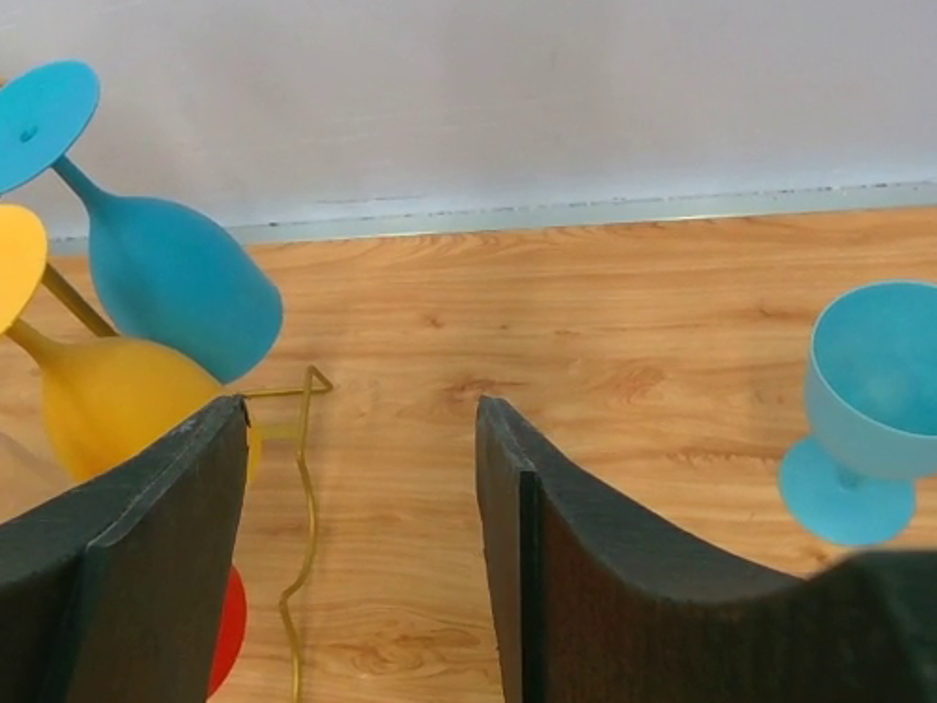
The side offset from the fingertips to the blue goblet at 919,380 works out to 27.6 centimetres to the right.
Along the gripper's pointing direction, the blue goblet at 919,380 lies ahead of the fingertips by 15.6 centimetres.
